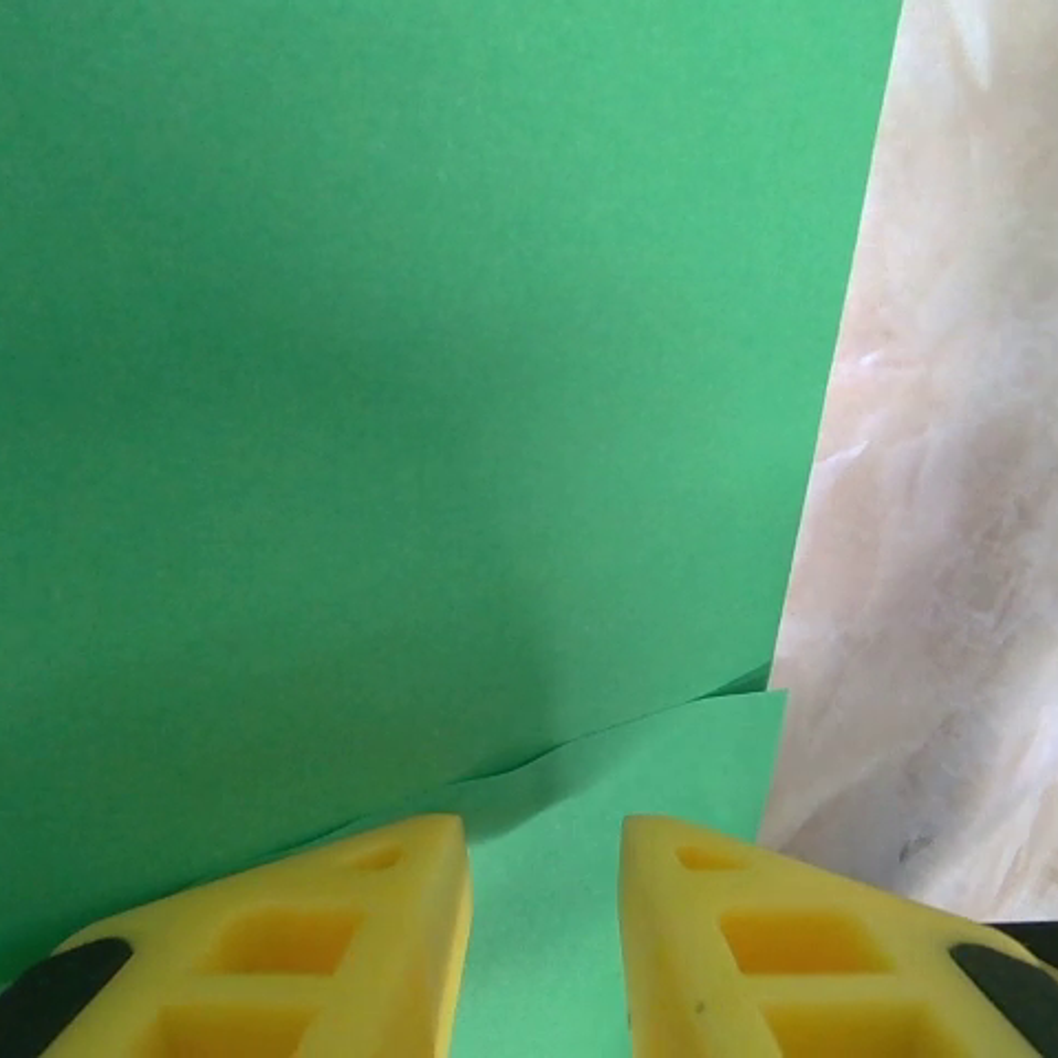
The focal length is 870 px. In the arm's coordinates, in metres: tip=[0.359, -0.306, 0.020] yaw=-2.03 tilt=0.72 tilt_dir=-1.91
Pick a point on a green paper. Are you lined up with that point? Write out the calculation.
Green paper: pixel (331, 373)
Where the gripper would land if lowered vertically: (518, 836)
Offset right in the image ≈ -0.016 m
Offset up in the image ≈ 0.053 m
Image right, in the arm's axes = (cos(yaw), sin(yaw)) = (cos(-2.03), sin(-2.03)) = (-0.443, -0.896)
Image up, in the arm's axes = (-sin(yaw), cos(yaw)) = (0.896, -0.443)
Move = offset right · image right + offset up · image up = -0.016 · (-0.443, -0.896) + 0.053 · (0.896, -0.443) = (0.055, -0.009) m
Goal = tip + move = (0.359, -0.306) + (0.055, -0.009) = (0.414, -0.315) m
Distance to move = √(0.055² + (-0.009)²) = 0.056 m
Lined up (within 0.02 m)? 0.056 ≥ 0.02, so no
